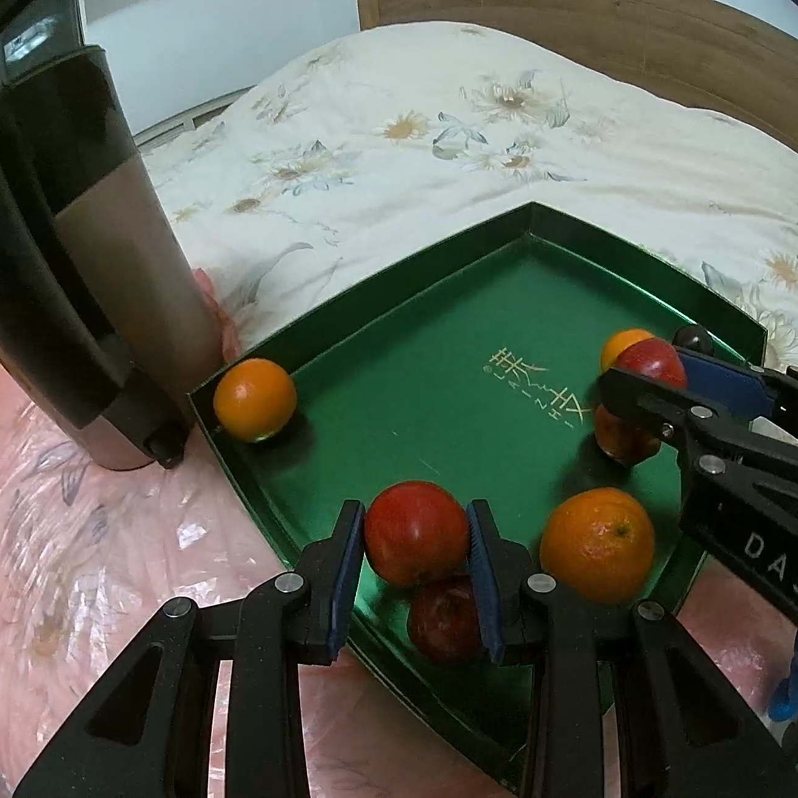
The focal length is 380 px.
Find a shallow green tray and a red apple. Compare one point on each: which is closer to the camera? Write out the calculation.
Shallow green tray: pixel (445, 369), depth ≈ 20.2 cm
Red apple: pixel (415, 522), depth ≈ 10.0 cm
Compare the depths: 10.0 < 20.2
Closer: red apple
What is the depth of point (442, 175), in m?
0.352
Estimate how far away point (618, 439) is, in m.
0.143
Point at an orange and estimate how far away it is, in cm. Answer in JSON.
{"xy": [599, 538], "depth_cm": 10.6}
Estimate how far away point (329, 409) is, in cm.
19.1
